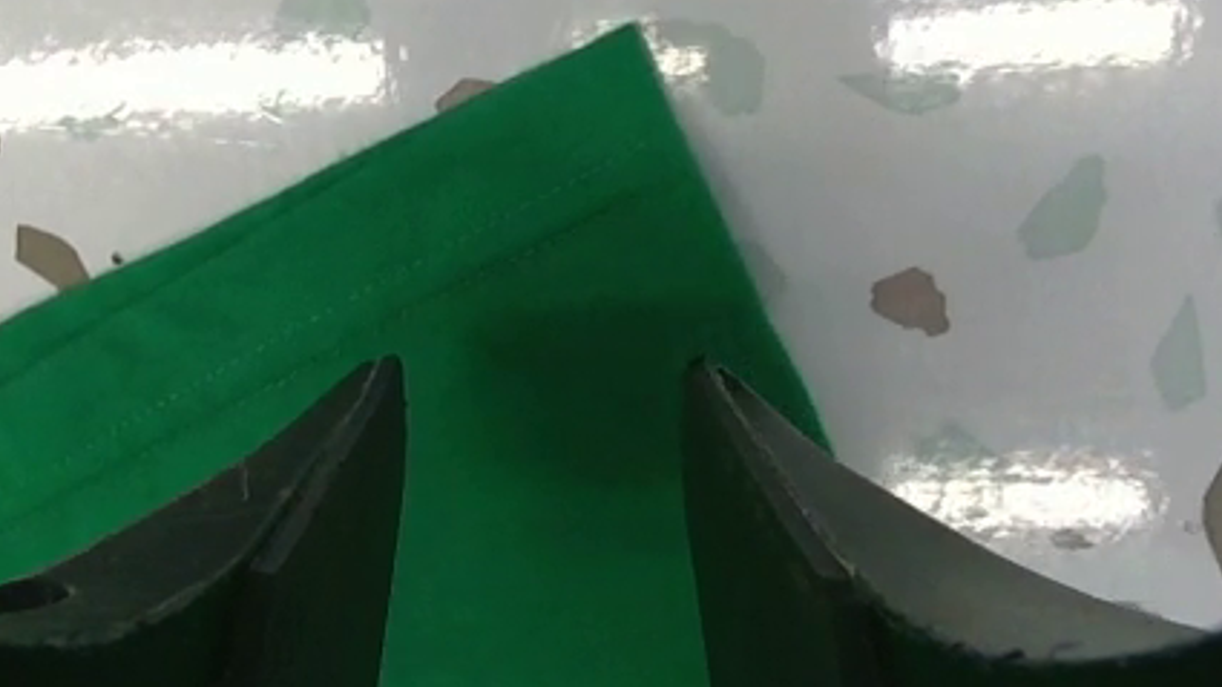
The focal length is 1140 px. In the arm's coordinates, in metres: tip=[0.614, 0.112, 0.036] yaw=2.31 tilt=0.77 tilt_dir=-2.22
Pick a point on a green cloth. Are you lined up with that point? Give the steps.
Green cloth: at (470, 291)
Going straight down, the gripper lands at: (556, 363)
Gap right in the picture ≈ -0.012 m
Gap up in the picture ≈ 0.010 m
Picture right, in the arm's axes = (cos(yaw), sin(yaw)) = (cos(2.31), sin(2.31)) = (-0.674, 0.739)
Picture up, in the arm's axes = (-sin(yaw), cos(yaw)) = (-0.739, -0.674)
Move = gap right × picture right + gap up × picture up = -0.012 × (-0.674, 0.739) + 0.010 × (-0.739, -0.674) = (0.001, -0.016) m
New position = tip + move = (0.614, 0.112) + (0.001, -0.016) = (0.615, 0.096) m
Length of the move = √(0.001² + (-0.016)²) = 0.016 m
Lined up (within 0.02 m)? 0.016 < 0.02, so yes
